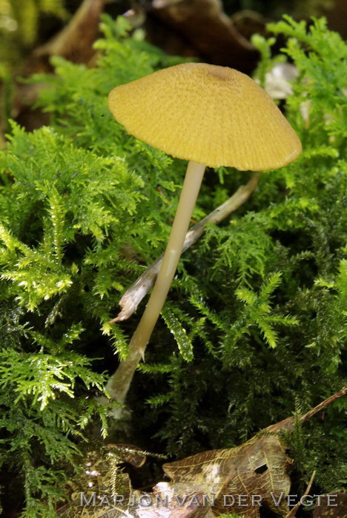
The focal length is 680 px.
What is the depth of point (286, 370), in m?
0.125
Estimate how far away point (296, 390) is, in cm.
12.4
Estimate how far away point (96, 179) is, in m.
0.125
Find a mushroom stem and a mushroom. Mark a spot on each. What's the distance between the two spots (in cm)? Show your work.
Mushroom stem: pixel (162, 283), depth ~ 12.0 cm
Mushroom: pixel (202, 140), depth ~ 10.2 cm
Difference across the image ~ 2.3 cm
Depth difference = 12.0 - 10.2 = 1.8 cm
Total distance = sqrt(difference across the image**2 + depth difference**2) = sqrt(2.3**2 + 1.8**2) = 2.9 cm
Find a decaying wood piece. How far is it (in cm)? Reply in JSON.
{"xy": [190, 240], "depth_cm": 13.2}
